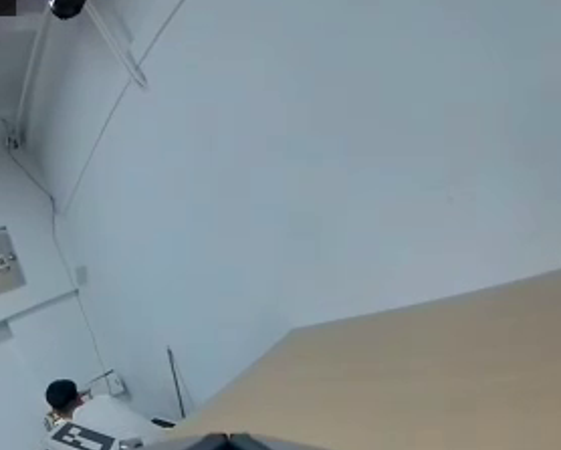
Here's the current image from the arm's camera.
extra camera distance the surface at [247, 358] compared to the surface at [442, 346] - 73 cm
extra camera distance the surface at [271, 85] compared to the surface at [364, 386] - 41 cm
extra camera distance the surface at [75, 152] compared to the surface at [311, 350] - 90 cm
